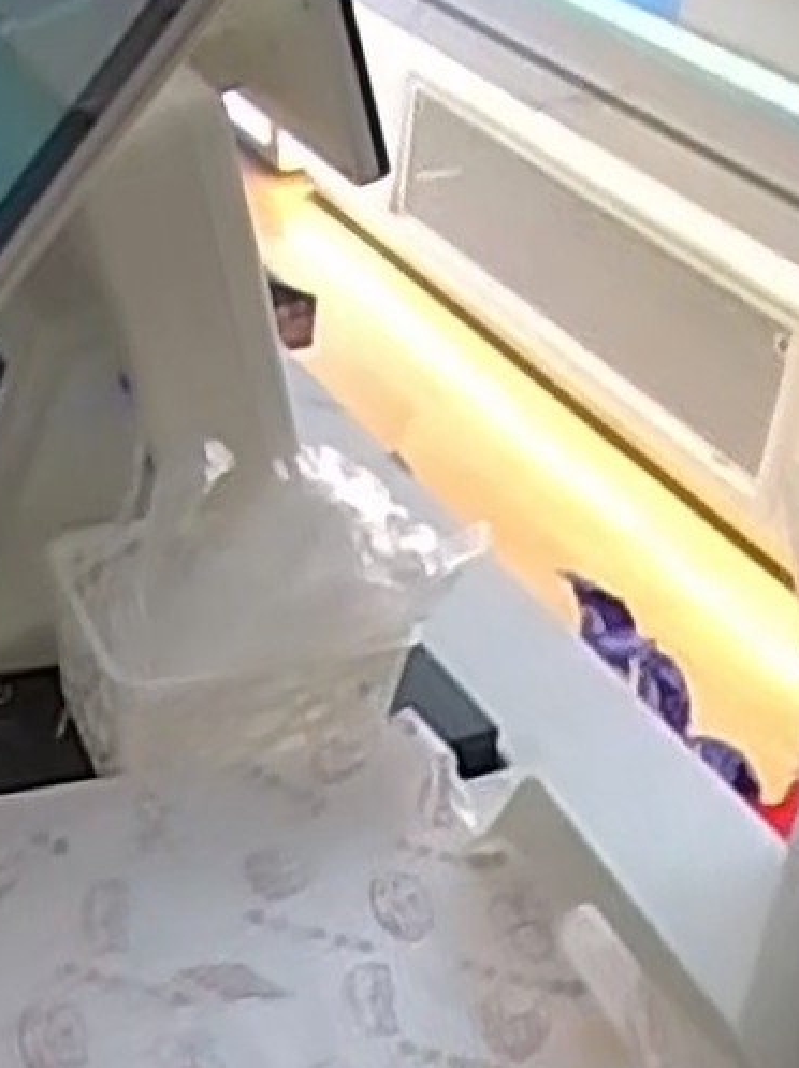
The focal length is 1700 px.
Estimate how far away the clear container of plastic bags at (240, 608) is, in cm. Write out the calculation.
Edges: (49, 551), (483, 551)
Real span ~ 19.1 cm
Apparent span = 483 - 49 = 434 px
Distance = focal length * real span / apparent span = 1700 * 19.1 / 434 = 74.8 cm
